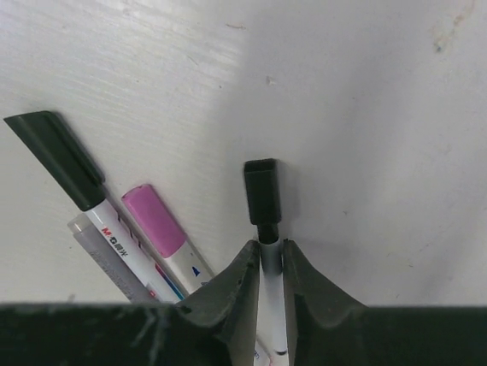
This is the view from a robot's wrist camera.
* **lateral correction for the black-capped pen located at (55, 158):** left
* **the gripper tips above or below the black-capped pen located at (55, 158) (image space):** below
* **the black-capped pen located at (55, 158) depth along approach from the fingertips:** 1.2 centimetres
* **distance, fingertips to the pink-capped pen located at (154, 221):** 5.1 centimetres
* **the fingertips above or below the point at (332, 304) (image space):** above
